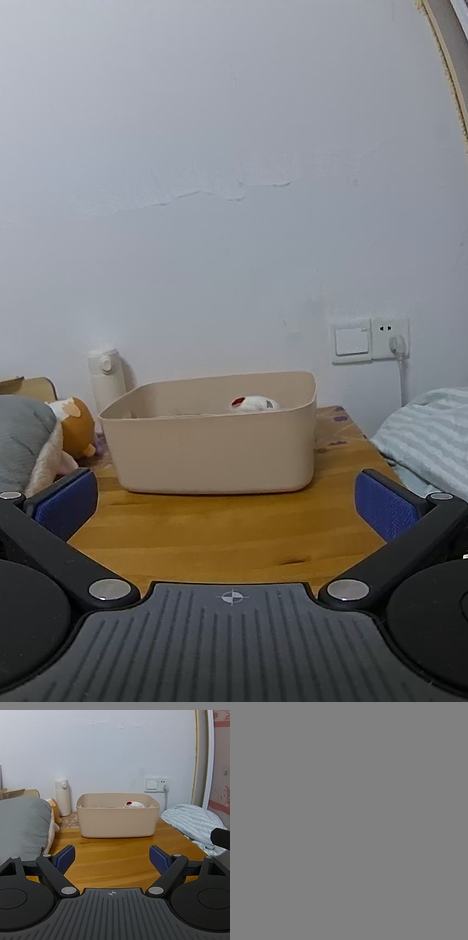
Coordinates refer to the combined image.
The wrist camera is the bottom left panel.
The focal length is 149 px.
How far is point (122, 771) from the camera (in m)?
0.767
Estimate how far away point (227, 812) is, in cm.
68.6
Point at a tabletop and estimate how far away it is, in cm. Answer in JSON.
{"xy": [113, 861], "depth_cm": 40.5}
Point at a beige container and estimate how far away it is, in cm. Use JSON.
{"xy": [118, 819], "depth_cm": 48.0}
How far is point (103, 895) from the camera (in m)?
0.058
